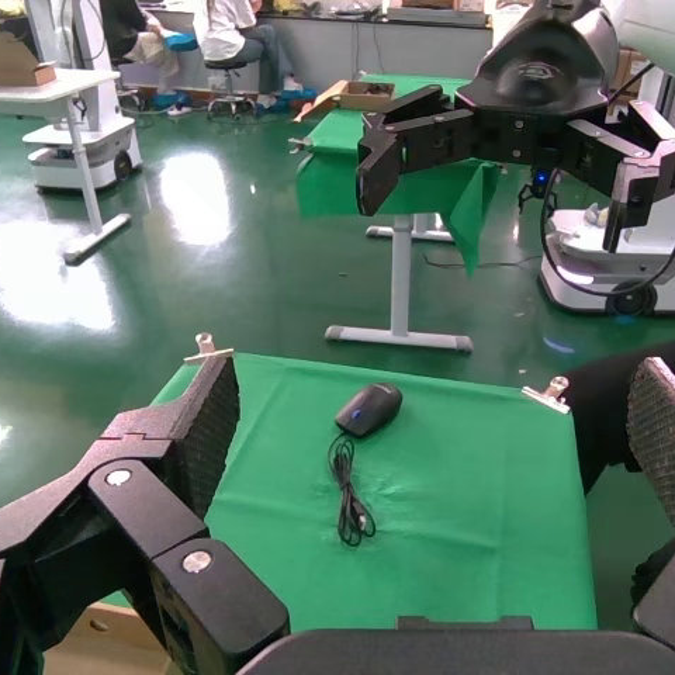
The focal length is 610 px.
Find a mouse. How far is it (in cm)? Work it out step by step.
Position in the image: (369, 411)
Endpoints: (345, 434), (394, 385)
Size in the image = √((394 − 345)² + (434 − 385)²) = 69 px
True size ≈ 9.8 cm
Distance = focal length × true size / size in the image = 610 × 9.8 / 69 = 86.6 cm
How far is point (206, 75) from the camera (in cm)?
522.9
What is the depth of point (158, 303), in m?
2.54
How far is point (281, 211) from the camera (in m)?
3.40
